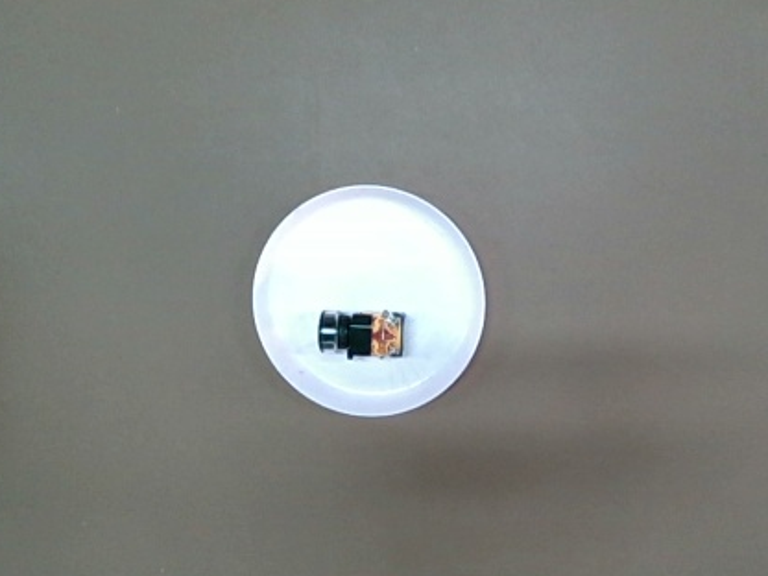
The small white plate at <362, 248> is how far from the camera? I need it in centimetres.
57.7
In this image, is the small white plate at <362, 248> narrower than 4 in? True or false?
false
